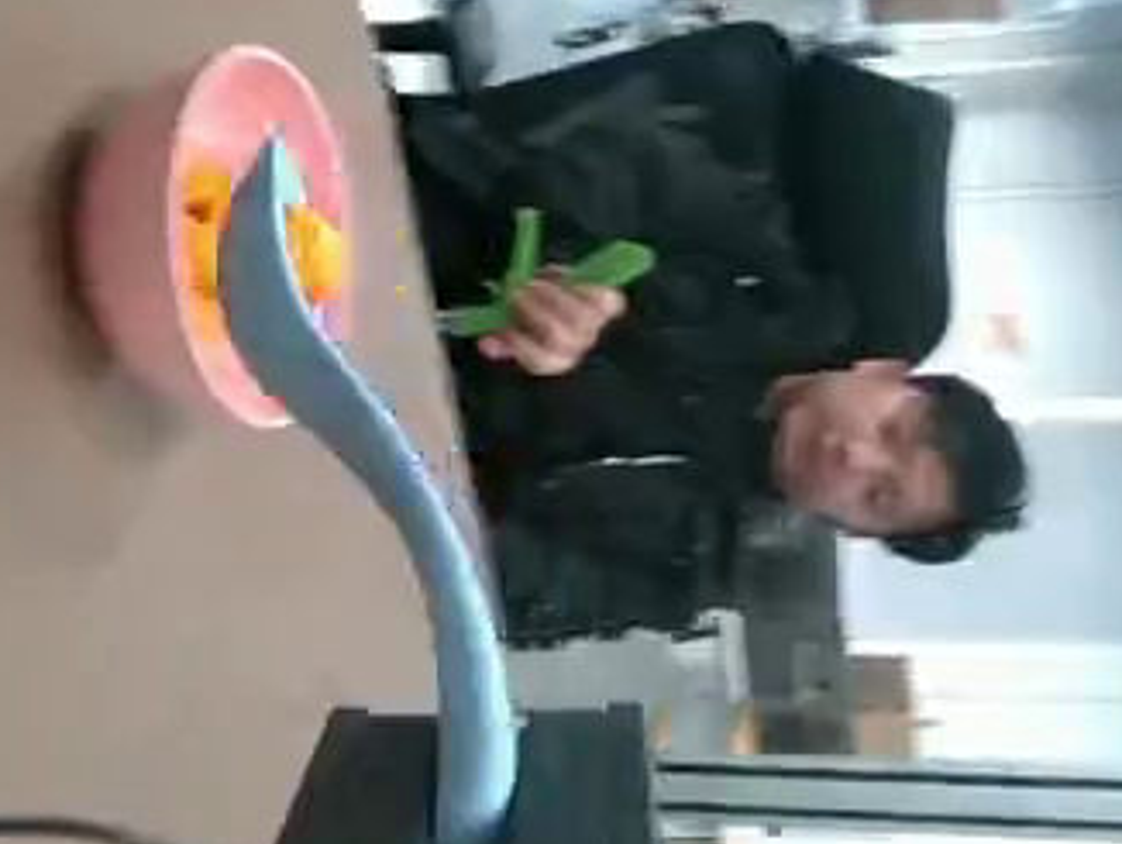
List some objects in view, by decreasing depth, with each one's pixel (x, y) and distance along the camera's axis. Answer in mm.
- cardboard box: [879, 683]; 3165 mm
- black office chair: [858, 156]; 1521 mm
- pink bowl: [132, 222]; 416 mm

